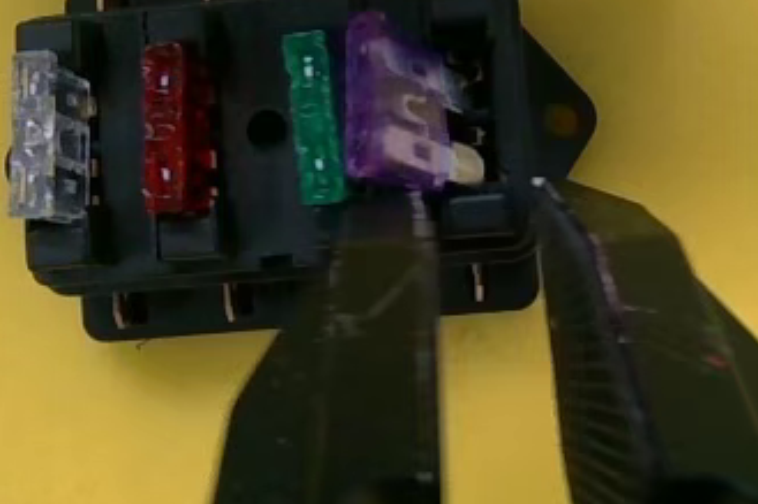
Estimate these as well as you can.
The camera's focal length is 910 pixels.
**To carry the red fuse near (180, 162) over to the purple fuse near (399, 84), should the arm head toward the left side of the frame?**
No

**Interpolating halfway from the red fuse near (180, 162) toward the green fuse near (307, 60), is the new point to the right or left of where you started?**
Right

